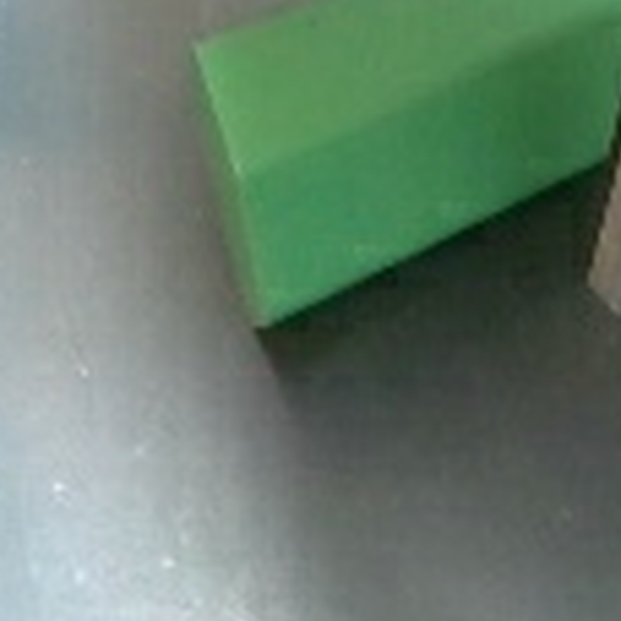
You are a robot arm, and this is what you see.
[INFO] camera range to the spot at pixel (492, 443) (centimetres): 14.9
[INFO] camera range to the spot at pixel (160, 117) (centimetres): 17.7
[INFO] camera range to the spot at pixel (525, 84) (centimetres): 13.7
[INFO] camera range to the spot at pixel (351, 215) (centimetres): 13.6
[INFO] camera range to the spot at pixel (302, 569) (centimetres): 14.2
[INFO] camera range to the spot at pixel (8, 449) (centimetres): 15.1
